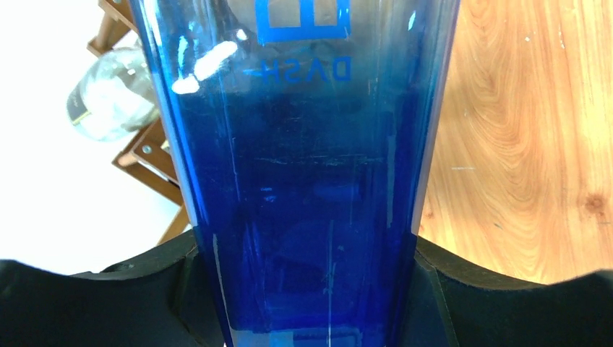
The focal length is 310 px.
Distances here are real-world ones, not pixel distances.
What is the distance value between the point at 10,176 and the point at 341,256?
616 mm

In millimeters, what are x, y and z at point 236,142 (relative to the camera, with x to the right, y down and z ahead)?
(-17, -8, 69)

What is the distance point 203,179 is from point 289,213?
0.072 feet

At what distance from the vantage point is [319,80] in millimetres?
65

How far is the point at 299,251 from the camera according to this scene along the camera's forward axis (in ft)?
0.268

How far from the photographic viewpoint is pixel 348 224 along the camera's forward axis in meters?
0.079

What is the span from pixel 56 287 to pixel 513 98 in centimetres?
32.2

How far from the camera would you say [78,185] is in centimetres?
52.9

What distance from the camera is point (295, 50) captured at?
2.44 inches

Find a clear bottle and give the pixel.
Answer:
[109, 101]

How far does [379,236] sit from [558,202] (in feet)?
0.851

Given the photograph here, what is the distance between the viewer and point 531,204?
273 mm

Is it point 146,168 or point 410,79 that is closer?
point 410,79

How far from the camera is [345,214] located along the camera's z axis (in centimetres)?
7.8

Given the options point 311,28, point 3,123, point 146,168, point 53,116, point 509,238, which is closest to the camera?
point 311,28

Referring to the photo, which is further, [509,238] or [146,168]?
[146,168]

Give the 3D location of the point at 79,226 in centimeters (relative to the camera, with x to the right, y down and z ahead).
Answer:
(-39.5, 8.5, 52.3)

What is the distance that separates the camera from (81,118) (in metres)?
0.359
